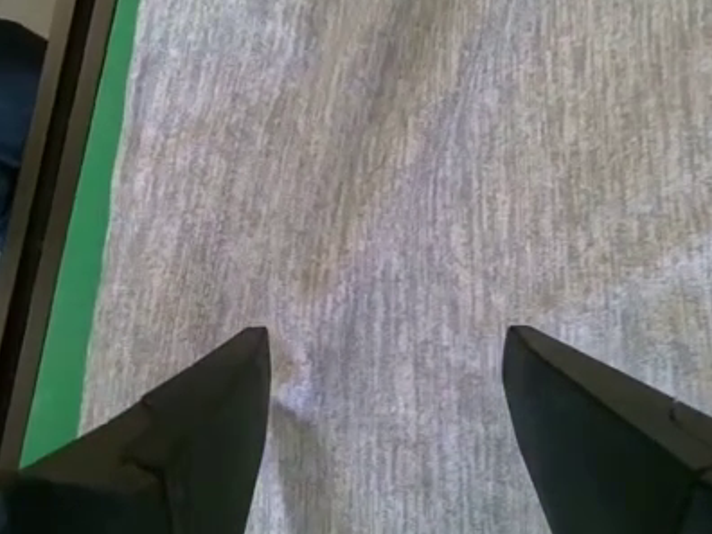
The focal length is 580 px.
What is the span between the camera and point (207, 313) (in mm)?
147

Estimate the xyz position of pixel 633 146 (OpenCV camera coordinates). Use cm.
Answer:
(6.4, -2.8, 13.6)

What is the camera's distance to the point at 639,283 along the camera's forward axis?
0.421 feet

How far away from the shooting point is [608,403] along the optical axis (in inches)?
2.97

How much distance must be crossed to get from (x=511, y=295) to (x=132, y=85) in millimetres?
121

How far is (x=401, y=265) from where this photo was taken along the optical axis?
138 mm

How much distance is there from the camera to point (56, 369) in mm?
160

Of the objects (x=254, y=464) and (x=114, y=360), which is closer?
(x=254, y=464)

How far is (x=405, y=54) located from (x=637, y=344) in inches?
3.43

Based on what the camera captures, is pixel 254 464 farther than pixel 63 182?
No

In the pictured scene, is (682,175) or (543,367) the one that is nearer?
(543,367)

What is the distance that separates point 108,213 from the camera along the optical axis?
0.164 m

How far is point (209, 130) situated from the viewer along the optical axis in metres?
0.156

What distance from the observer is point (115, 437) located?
6.3cm

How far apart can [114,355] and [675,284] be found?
0.137m

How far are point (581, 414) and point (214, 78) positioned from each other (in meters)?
0.126

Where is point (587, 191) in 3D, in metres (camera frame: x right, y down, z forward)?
(0.053, -0.017, 0.135)

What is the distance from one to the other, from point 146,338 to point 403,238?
0.234 feet

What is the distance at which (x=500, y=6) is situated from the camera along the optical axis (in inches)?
5.64

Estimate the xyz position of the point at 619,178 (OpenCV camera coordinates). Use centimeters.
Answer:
(6.0, -2.0, 13.5)

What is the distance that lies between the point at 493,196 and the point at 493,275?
0.062 ft
